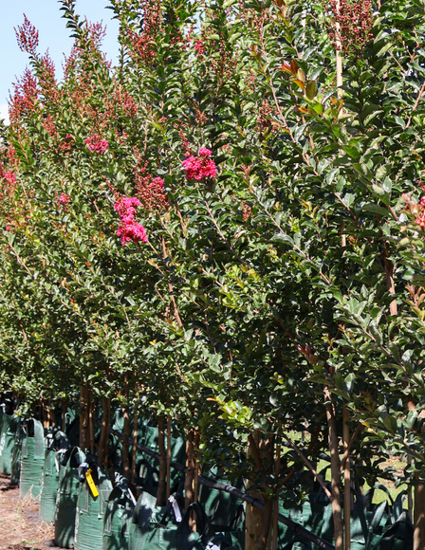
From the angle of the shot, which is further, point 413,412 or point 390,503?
point 390,503

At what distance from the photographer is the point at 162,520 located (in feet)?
19.7

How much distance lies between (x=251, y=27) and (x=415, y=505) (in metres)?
2.79

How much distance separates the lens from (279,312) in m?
3.85

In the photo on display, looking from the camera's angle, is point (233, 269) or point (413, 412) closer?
point (413, 412)

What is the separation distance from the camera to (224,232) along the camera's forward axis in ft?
13.5

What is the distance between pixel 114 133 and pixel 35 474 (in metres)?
5.42

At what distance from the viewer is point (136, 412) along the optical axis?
6.47 m

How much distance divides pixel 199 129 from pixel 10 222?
4670 millimetres

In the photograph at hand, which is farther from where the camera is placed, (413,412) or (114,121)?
(114,121)

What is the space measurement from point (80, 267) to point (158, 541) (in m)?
2.23

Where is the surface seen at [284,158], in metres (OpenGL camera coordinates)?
(0.33, 0.53, -3.61)

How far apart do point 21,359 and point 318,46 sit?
687cm

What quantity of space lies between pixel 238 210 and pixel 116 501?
3.64m

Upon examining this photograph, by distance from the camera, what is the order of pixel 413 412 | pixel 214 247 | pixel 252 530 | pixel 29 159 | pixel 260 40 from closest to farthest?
pixel 413 412, pixel 260 40, pixel 214 247, pixel 252 530, pixel 29 159

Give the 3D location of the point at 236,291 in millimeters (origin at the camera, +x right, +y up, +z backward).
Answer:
(121, -83, -4012)

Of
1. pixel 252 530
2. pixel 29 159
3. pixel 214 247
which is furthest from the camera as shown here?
pixel 29 159

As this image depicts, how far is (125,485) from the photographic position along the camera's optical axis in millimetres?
6777

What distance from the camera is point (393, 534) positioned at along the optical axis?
17.6 ft

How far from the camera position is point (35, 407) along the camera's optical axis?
10752 mm

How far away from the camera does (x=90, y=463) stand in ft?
25.1

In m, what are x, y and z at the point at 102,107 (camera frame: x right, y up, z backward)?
(-0.86, 1.31, -6.11)

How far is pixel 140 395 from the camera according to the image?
618 centimetres
